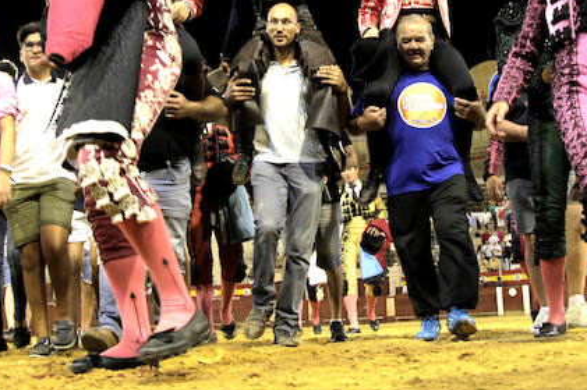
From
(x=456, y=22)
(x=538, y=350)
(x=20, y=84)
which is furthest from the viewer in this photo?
(x=456, y=22)

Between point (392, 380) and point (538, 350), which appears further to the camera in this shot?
point (538, 350)

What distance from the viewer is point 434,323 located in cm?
474

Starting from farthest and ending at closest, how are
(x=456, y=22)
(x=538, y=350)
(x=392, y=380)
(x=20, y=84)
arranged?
(x=456, y=22) > (x=20, y=84) > (x=538, y=350) > (x=392, y=380)

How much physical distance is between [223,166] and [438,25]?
2001mm

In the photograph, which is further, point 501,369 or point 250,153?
point 250,153

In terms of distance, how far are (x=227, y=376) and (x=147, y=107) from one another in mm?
1080

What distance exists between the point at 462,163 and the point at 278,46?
1544mm

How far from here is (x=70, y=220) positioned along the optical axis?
528cm

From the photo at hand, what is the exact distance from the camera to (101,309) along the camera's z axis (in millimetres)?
4564

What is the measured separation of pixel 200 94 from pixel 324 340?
2923 mm

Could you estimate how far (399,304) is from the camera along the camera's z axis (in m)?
16.6

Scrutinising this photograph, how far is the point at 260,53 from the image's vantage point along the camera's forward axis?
5522mm

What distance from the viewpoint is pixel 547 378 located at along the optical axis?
2.40 meters

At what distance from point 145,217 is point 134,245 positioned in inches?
7.6

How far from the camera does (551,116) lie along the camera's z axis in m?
4.67

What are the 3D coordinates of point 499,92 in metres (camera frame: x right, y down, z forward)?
(1.15, -0.57, 4.36)

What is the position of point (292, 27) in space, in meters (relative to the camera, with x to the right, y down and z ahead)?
(-0.01, -1.20, 5.53)

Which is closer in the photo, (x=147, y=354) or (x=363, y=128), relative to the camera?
(x=147, y=354)

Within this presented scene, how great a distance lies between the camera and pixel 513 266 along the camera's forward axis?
69.8 feet

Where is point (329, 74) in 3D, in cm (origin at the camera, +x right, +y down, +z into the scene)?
(24, -80, 517)

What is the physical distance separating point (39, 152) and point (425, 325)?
9.12 feet

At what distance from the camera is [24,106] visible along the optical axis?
571cm
